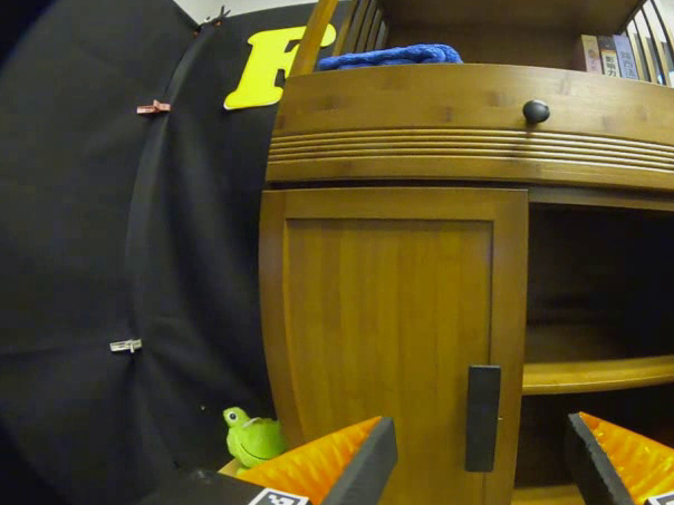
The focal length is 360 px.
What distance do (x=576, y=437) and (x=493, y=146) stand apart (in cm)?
29.9

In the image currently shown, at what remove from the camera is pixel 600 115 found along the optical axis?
26.4 centimetres

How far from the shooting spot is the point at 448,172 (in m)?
0.325

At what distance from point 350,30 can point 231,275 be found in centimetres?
68.5

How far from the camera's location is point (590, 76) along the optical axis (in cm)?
26.8

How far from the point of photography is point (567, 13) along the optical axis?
509mm

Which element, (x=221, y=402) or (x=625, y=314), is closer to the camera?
(x=625, y=314)

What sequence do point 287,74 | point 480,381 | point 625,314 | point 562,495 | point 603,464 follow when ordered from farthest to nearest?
point 287,74
point 625,314
point 562,495
point 480,381
point 603,464

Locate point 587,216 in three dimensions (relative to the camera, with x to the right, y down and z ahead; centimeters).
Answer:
(47.3, -8.2, 55.7)

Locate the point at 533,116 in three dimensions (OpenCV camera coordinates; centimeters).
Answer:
(17.5, -15.1, 27.8)

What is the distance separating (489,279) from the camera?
0.313 m

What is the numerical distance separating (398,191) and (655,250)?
47.5 centimetres

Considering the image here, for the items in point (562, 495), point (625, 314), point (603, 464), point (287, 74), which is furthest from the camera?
point (287, 74)

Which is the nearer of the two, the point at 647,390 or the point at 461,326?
the point at 461,326

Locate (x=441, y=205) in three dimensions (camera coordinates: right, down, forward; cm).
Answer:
(9.8, -5.1, 32.7)

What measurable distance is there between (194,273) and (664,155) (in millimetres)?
1021

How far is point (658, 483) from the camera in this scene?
0.166 ft

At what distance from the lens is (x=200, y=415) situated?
95.3 centimetres

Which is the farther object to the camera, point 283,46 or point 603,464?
point 283,46

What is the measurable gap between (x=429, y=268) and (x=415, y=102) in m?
0.198

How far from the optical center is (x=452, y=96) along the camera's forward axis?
32.7 cm

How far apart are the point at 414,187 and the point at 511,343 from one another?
0.654 ft

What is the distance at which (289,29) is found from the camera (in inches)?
35.83
